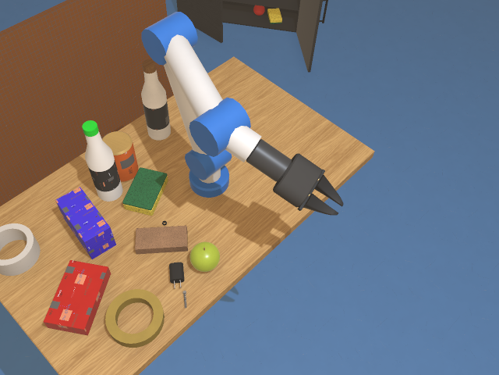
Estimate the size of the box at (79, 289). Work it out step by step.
Real span: about 14.4 cm
Edge pixels: (64, 330), (90, 263)
Span in the image = sqrt((90 - 64)^2 + (330 - 263)^2) = 72 px
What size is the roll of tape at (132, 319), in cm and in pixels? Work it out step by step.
Real span: about 11.4 cm
Edge pixels: (108, 331), (161, 305)
Span in the image = sqrt((161 - 108)^2 + (331 - 305)^2) = 59 px
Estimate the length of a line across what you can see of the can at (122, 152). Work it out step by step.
Real span: about 12.0 cm
Edge pixels: (113, 132), (134, 176)
Span in the image = sqrt((134 - 113)^2 + (176 - 132)^2) = 49 px
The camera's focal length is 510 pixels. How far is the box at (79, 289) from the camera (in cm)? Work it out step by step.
Depth = focal length * real span / span in the image = 510 * 14.4 / 72 = 102.0 cm
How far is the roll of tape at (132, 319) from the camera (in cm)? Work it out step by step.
Depth = focal length * real span / span in the image = 510 * 11.4 / 59 = 98.5 cm
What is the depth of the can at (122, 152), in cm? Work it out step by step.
Depth = focal length * real span / span in the image = 510 * 12.0 / 49 = 124.9 cm
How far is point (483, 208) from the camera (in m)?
2.265
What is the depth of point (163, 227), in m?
1.151
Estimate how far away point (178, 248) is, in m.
1.128
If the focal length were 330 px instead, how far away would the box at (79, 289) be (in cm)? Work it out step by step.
Depth = focal length * real span / span in the image = 330 * 14.4 / 72 = 66.0 cm
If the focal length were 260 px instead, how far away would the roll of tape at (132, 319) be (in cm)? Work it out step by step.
Depth = focal length * real span / span in the image = 260 * 11.4 / 59 = 50.2 cm
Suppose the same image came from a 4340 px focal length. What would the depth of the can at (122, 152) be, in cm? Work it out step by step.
Depth = focal length * real span / span in the image = 4340 * 12.0 / 49 = 1062.9 cm
